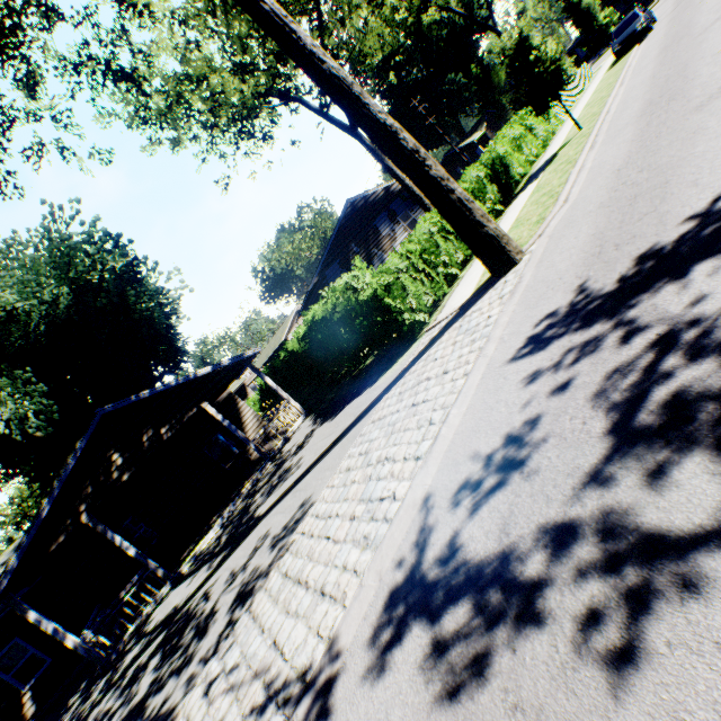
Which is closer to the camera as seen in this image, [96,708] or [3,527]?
[96,708]

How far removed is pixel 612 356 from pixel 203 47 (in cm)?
2330

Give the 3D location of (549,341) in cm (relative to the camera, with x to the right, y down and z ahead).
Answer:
(261, -26, 499)

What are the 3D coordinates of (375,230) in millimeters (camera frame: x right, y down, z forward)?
(1071, -9164, 25391)

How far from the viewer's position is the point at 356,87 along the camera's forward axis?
7918mm

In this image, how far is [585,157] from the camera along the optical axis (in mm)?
11297

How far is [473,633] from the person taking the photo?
277 cm

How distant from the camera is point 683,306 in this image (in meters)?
3.56

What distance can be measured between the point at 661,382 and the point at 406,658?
3.23 meters

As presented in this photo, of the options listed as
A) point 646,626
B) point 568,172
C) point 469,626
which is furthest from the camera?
point 568,172

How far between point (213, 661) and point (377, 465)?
407 centimetres

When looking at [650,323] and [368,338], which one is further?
[368,338]

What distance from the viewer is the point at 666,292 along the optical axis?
3.90 meters

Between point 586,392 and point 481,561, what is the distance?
1999mm

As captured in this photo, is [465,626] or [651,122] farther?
[651,122]

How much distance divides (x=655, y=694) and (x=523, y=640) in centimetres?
79

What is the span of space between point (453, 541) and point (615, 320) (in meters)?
3.13

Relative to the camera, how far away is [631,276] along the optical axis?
4609 mm

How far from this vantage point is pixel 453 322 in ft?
29.7

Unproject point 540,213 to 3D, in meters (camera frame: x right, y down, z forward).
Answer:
(5.05, -4.14, 10.14)

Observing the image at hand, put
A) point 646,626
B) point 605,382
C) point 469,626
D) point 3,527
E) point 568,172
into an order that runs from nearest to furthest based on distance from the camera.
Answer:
point 646,626, point 469,626, point 605,382, point 568,172, point 3,527

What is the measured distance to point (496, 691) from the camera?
237 cm

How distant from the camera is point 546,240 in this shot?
824 cm
